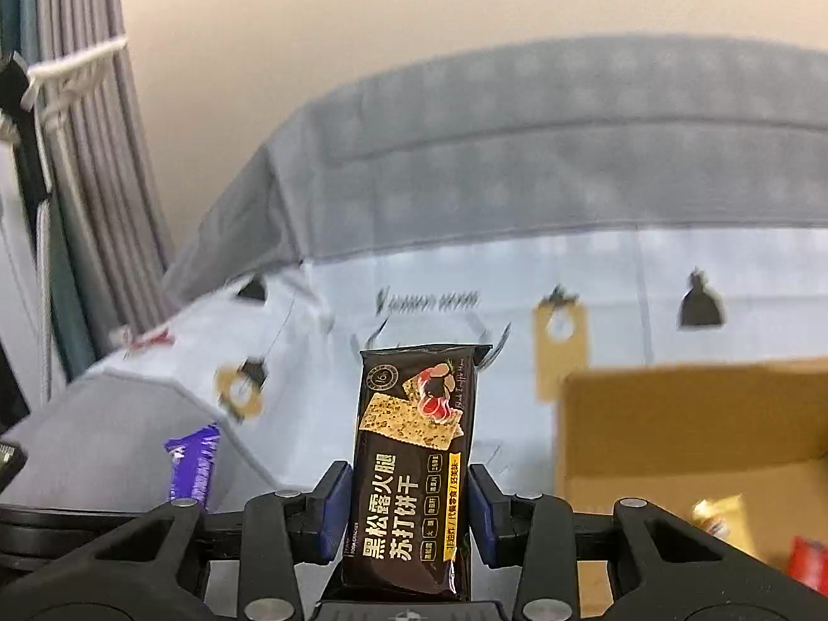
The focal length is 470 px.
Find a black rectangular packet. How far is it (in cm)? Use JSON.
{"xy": [408, 534], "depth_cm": 11.7}
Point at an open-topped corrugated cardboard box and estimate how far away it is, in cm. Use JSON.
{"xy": [797, 414], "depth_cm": 28.6}
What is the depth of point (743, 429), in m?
0.31
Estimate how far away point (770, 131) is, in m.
0.40
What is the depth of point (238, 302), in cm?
55.7
